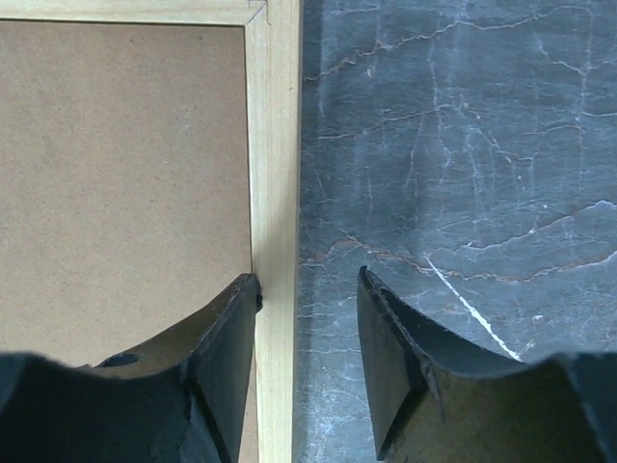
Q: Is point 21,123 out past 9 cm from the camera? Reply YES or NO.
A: YES
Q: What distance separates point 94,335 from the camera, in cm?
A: Its depth is about 17.6 cm.
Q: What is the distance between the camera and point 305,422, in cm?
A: Approximately 20.0 cm.
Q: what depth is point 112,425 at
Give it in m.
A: That's 0.049 m.
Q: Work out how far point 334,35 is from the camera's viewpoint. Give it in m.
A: It's roughly 0.129 m from the lens.
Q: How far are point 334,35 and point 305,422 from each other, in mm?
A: The distance is about 169 mm.
